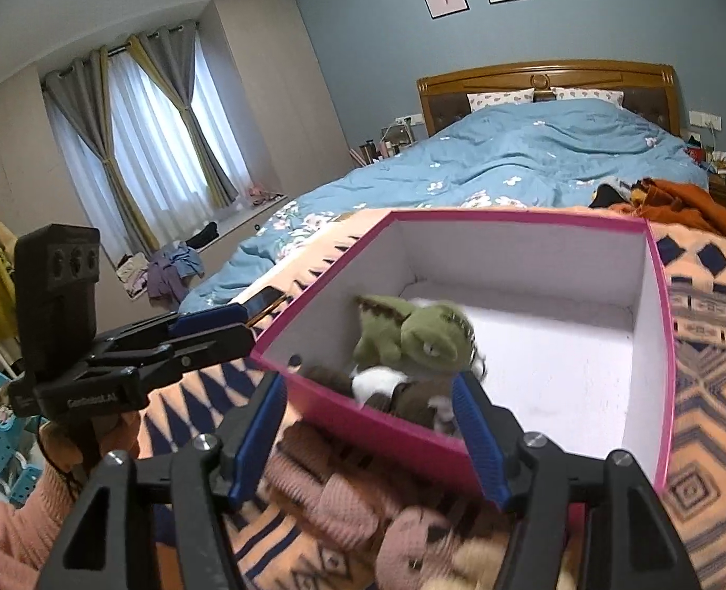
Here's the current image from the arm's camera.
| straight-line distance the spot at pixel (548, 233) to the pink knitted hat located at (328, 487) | 290 mm |
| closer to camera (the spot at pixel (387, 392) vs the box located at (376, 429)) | the box located at (376, 429) |
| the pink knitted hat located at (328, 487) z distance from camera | 190 mm |
